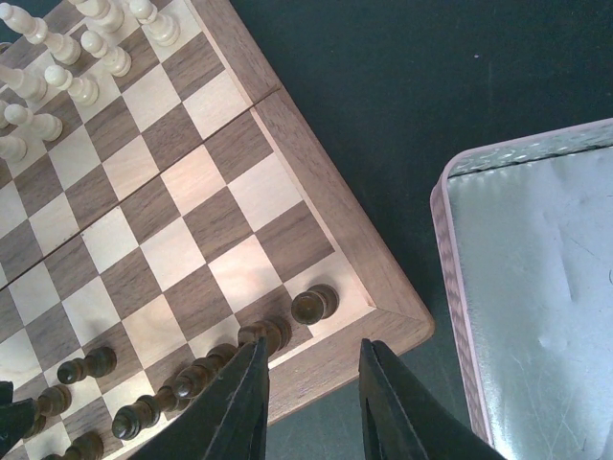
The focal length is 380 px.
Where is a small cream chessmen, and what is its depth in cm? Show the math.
Location: (62, 47)
Edge pixels: (32, 42), (45, 22)
Apparent size = sqrt((45 - 32)^2 + (42 - 22)^2) = 24 px
Real size ≈ 1.4 cm
Depth = focal length * real size / apparent size = 380 * 1.4 / 24 = 22.2 cm
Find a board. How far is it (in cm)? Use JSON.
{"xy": [186, 205], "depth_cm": 20.2}
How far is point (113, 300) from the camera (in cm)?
20.9
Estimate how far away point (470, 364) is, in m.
0.145
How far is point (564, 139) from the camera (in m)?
0.153
